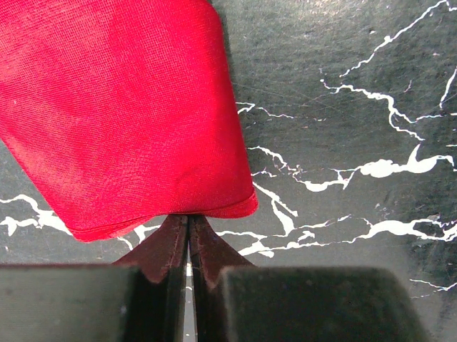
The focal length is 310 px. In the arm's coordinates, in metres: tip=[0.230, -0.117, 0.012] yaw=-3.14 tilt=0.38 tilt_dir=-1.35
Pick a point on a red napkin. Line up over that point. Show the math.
Red napkin: pixel (94, 78)
Going straight down, the gripper lands at: (188, 209)
Offset right in the picture ≈ -0.030 m
Offset up in the picture ≈ 0.065 m
Picture right, in the arm's axes = (cos(yaw), sin(yaw)) = (cos(-3.14), sin(-3.14)) = (-1.000, -0.002)
Picture up, in the arm's axes = (-sin(yaw), cos(yaw)) = (0.002, -1.000)
Move = offset right × picture right + offset up × picture up = -0.030 × (-1.000, -0.002) + 0.065 × (0.002, -1.000) = (0.030, -0.065) m
Goal = tip + move = (0.230, -0.117) + (0.030, -0.065) = (0.260, -0.182) m
Length of the move = √(0.030² + (-0.065)²) = 0.072 m
Lined up before the move (within 0.02 m)? 0.072 ≥ 0.02, so no
